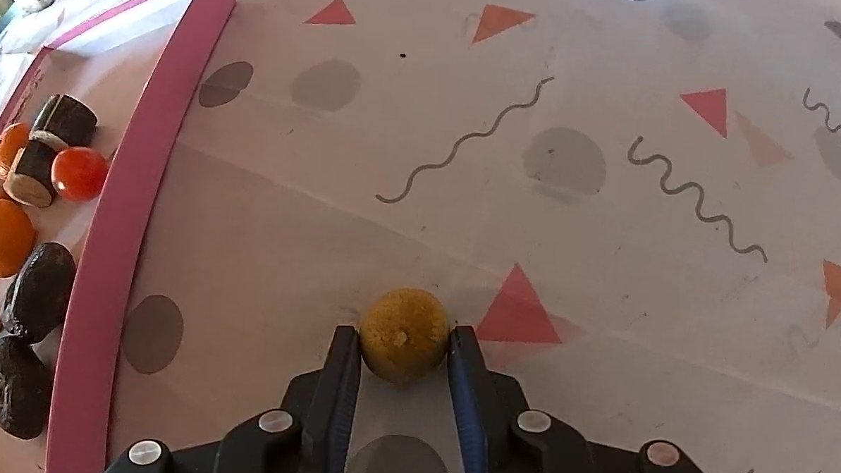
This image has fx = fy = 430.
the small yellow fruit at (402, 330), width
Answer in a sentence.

In reality, the small yellow fruit at (402, 330) is 24 mm wide.

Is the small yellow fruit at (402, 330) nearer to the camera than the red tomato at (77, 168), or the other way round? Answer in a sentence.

Comparing the red tomato at (77, 168) and the small yellow fruit at (402, 330), the smaller distance from the camera belongs to the small yellow fruit.

